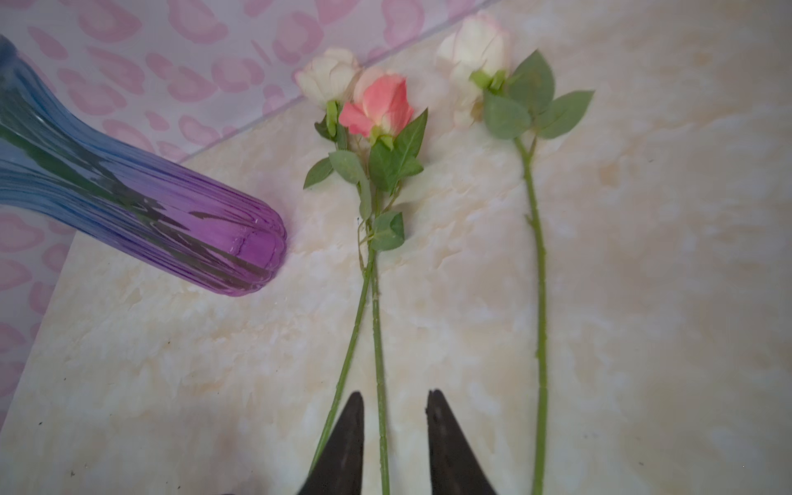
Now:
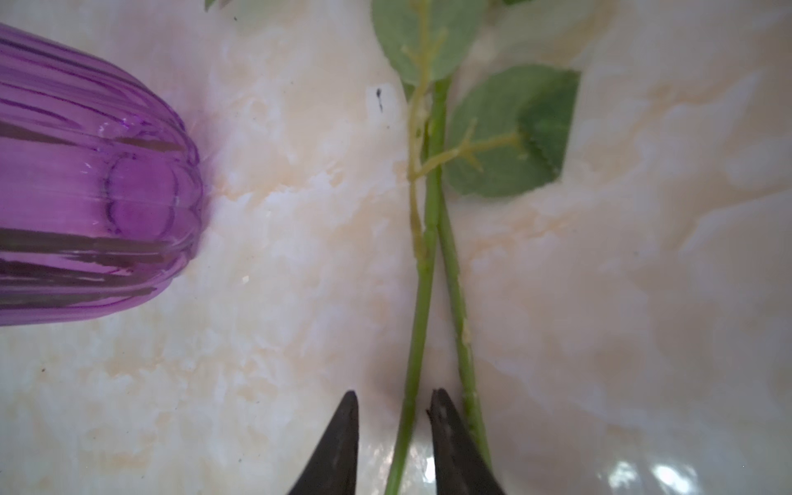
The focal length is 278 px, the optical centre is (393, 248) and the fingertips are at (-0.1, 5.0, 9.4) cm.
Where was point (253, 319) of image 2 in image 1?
[296, 302]
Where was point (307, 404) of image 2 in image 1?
[314, 337]
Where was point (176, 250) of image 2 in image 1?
[269, 271]
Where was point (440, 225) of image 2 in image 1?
[373, 262]
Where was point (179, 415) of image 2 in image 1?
[249, 354]
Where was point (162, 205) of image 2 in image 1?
[270, 251]
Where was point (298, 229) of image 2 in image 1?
[322, 265]
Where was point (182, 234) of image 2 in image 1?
[275, 264]
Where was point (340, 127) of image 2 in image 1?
[343, 228]
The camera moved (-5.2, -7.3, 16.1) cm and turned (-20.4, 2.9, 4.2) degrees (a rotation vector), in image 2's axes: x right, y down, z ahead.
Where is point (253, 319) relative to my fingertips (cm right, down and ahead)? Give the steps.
Match in image 1: (296, 302)
Lens distortion: small
Without the rotation = (296, 302) rotated by (20.4, -2.9, -4.2) degrees = (281, 210)
Shift in y = 210 − 319 = -109 px
Pixels from centre = 210 − 248 = -38 px
Depth = (focal length × move down − pixels from centre × move ahead) ÷ shift = (278 × (-7.3) − (-38) × 16.1) ÷ (-109) = (-2029.4 − (-611.8)) ÷ (-109) = -1417.6 ÷ (-109) = 13.0 cm
Right of the camera ≈ -6.6 cm
Down from the camera ≈ 3.1 cm
Offset = (right, down, depth) − fingertips = (-6.6, 3.1, 13.0) − (-0.1, 5.0, 9.4) = (-6.5, -1.9, 3.6) cm
Between the fingers? no
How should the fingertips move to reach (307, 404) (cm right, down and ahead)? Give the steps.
Match in image 1: (314, 337)
Lens distortion: small
Without the rotation = (314, 337) rotated by (20.4, -2.9, -4.2) degrees = (306, 242)
Shift in y = 242 − 404 = -162 px
Pixels from centre = 242 − 248 = -6 px
Depth = (focal length × move down − pixels from centre × move ahead) ÷ shift = (278 × (-7.3) − (-6) × 16.1) ÷ (-162) = (-2029.4 − (-96.6)) ÷ (-162) = -1932.8 ÷ (-162) = 11.9 cm
Right of the camera ≈ -3.7 cm
Down from the camera ≈ 6.3 cm
Offset = (right, down, depth) − fingertips = (-3.7, 6.3, 11.9) − (-0.1, 5.0, 9.4) = (-3.6, 1.3, 2.5) cm
Between the fingers? no
